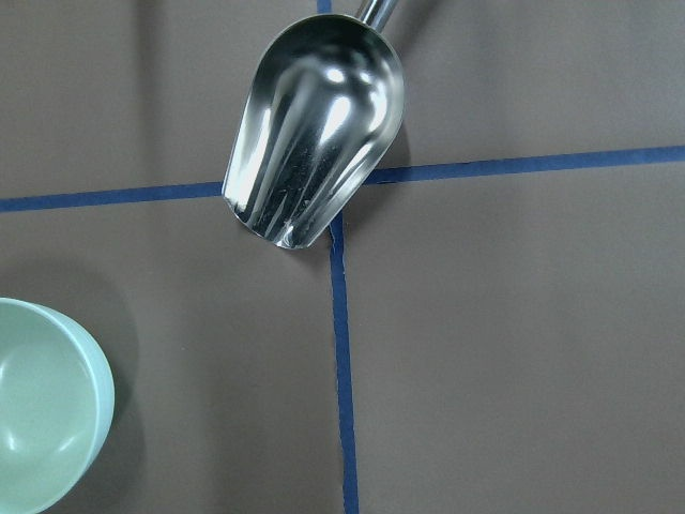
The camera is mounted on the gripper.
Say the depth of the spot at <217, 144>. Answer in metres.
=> The depth is 0.351 m.
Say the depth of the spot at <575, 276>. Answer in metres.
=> The depth is 0.324 m.
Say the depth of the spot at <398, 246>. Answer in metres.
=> The depth is 0.336 m.
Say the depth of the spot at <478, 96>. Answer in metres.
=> The depth is 0.334 m.
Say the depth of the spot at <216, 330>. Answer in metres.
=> The depth is 0.347 m.
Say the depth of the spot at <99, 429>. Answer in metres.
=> The depth is 0.307 m.
